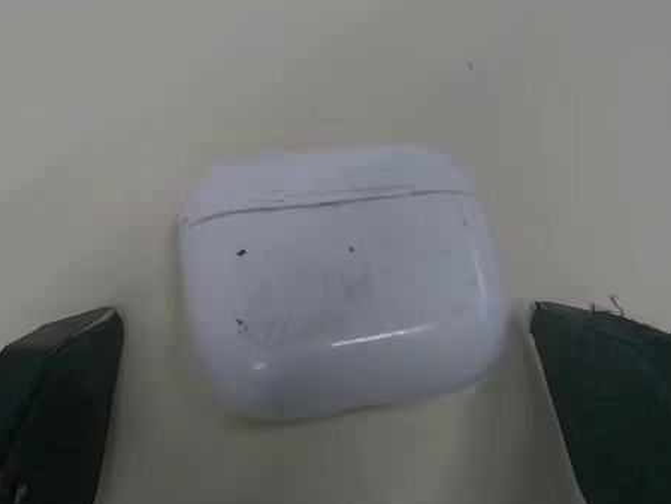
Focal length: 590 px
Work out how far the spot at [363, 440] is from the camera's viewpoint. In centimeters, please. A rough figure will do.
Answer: 10 cm.
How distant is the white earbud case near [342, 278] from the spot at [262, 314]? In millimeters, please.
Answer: 13 mm.
